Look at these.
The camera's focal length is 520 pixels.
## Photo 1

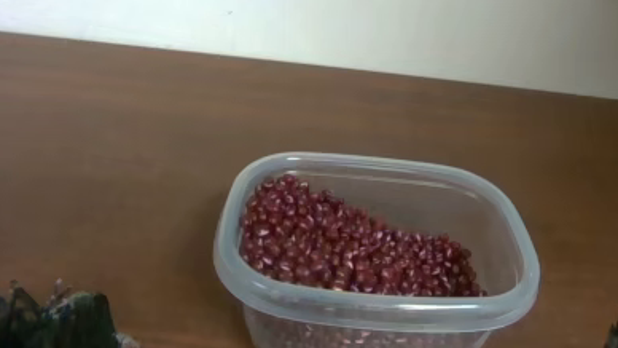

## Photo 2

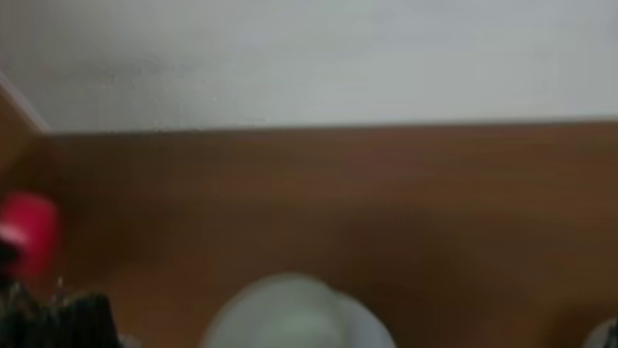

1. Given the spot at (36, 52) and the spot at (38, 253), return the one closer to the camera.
The spot at (38, 253)
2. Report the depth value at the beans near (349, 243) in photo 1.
27.7 cm
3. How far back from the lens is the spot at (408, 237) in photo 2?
54.3 cm
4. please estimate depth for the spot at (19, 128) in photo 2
106.4 cm
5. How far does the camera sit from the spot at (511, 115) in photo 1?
56.3 cm
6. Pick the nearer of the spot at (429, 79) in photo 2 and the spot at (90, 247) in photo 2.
The spot at (429, 79) in photo 2
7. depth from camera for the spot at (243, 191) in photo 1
28.4 cm
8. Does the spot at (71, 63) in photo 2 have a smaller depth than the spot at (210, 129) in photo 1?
No
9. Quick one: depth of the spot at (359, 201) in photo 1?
32.6 cm
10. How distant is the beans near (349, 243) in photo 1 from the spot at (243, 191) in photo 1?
6.4 cm
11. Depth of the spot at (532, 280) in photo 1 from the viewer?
24.6 cm
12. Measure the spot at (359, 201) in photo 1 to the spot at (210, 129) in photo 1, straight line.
20.0 cm
